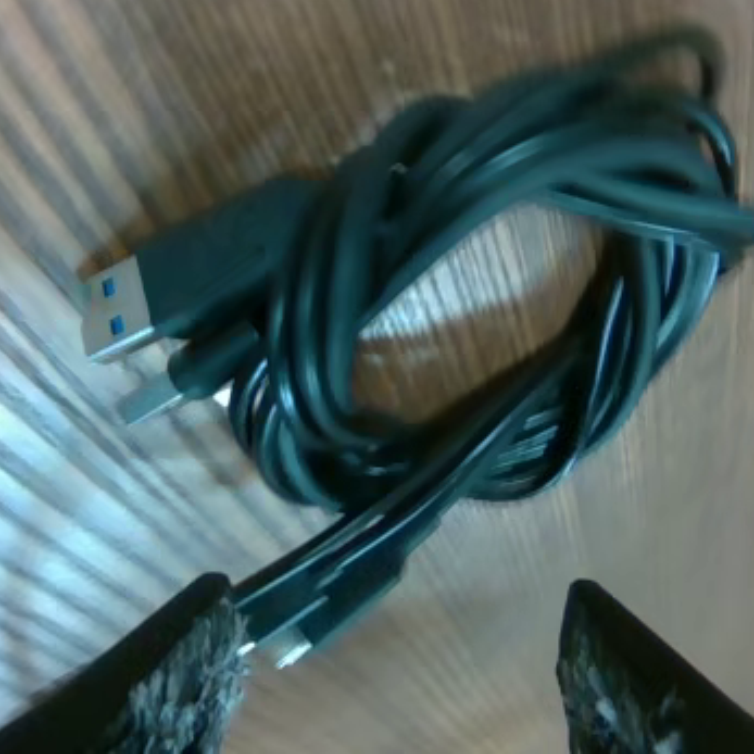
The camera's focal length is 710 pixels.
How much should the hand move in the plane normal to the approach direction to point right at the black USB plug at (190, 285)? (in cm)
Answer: left: 2.9 centimetres, up: 3.9 centimetres
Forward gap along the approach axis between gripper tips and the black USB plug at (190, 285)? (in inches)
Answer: 0.9 inches
